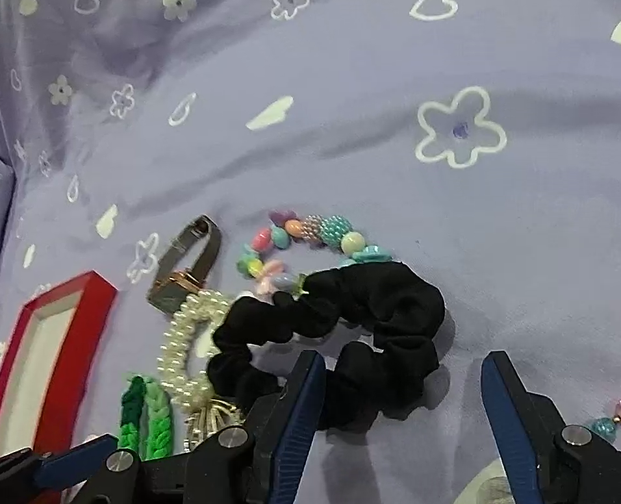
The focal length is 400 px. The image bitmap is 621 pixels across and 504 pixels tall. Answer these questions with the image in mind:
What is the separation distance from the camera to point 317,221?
0.594 ft

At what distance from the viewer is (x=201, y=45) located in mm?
376

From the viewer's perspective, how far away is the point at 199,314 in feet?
0.657

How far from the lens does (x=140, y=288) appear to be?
27.4 cm

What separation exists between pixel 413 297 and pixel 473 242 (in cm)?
3.7

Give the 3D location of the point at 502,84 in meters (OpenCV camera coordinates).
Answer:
(0.086, -0.080, 0.159)

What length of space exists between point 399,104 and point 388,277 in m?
0.109

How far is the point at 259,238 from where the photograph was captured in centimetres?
19.7

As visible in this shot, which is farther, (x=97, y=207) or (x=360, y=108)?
(x=97, y=207)

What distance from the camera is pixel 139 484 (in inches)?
2.68

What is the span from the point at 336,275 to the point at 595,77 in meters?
0.149

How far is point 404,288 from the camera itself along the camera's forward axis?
0.127 metres

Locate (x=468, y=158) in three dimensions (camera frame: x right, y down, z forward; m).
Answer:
(0.067, -0.041, 0.160)

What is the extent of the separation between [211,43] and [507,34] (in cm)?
29.7

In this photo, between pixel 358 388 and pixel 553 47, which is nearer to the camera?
pixel 358 388

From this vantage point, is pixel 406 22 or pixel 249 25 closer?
pixel 406 22

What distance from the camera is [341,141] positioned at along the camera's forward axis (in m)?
0.207
